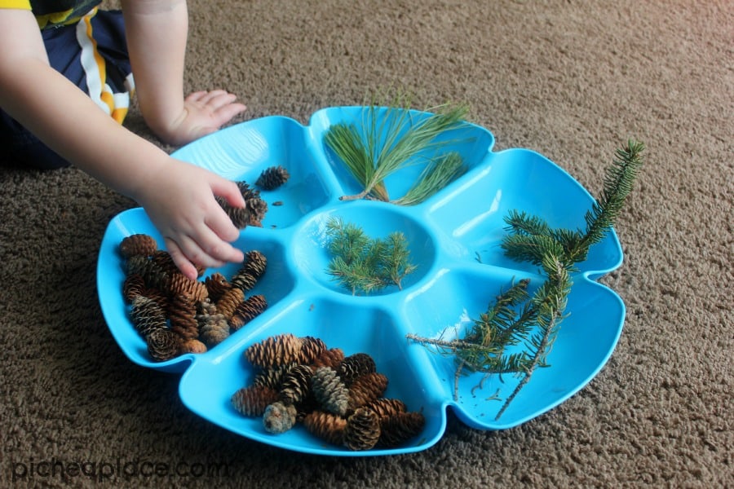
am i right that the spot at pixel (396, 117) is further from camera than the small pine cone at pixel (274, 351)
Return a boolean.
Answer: true
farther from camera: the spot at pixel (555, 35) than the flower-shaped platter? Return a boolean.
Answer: true
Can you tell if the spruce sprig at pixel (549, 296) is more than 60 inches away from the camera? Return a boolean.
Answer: false
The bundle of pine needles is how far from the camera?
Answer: around 33.7 inches
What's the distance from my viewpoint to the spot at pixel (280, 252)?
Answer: around 30.6 inches
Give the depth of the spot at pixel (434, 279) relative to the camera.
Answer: around 29.9 inches
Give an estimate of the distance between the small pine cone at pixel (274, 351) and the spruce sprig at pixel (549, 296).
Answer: around 7.2 inches
